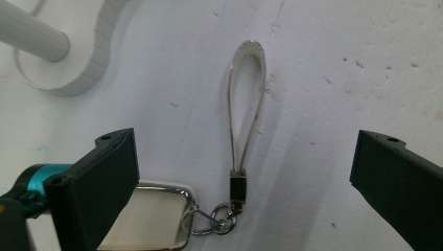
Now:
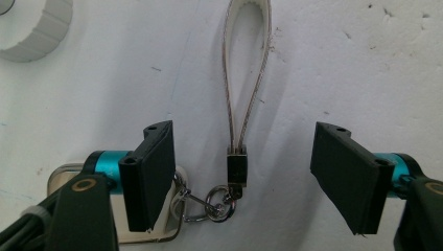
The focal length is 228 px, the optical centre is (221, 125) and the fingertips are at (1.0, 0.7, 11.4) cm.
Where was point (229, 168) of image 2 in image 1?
[231, 188]
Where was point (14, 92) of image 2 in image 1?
[56, 120]
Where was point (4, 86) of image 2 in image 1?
[49, 115]
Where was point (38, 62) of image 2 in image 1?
[78, 96]
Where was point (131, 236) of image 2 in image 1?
[140, 247]
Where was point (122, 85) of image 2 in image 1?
[145, 117]
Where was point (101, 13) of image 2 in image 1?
[132, 59]
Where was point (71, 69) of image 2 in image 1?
[104, 103]
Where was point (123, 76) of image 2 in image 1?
[146, 110]
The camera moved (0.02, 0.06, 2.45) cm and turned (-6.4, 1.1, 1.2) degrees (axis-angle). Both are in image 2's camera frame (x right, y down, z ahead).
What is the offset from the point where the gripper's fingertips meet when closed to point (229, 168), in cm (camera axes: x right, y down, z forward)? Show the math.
In image 1: (231, 188)
Lens distortion: small
With the camera's turn undone = (231, 188) rotated by (6.4, -1.1, -1.2) degrees = (227, 161)
Shift in y = 161 - 168 = -7 px, too small to triangulate
Depth by eye ≈ 10.3 cm
Right of the camera = (x - centre x) * depth / focal length = (229 - 221) * 10.3 / 228 = 0.4 cm
Down from the camera = (y - centre y) * depth / focal length = (168 - 125) * 10.3 / 228 = 1.9 cm
Offset = (right, down, depth) - fingertips = (0.4, 1.9, 10.3) - (1.0, 0.7, 11.4) = (-0.6, 1.2, -1.1) cm
Would closing now pinch that exact spot? yes
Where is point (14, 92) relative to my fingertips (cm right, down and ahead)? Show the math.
In image 1: (56, 120)
Lens distortion: small
With the camera's turn undone = (56, 120) rotated by (6.4, -1.1, -1.2) degrees = (48, 98)
Shift in x = 48 - 14 = 34 px
Pixels from centre = 48 - 221 = -173 px
Depth = (focal length * move right - pixels from centre * move ahead) / shift = (228 * 0.02 - (-173) * 2.45) / 34 = (4.56 - (-423.85)) / 34 = 428.41 / 34 = 12.6 cm
Right of the camera ≈ -11.6 cm
Down from the camera ≈ -1.8 cm
Offset = (right, down, depth) - fingertips = (-11.6, -1.8, 12.6) - (1.0, 0.7, 11.4) = (-12.6, -2.5, 1.2) cm
Would closing now pinch that exact spot? no
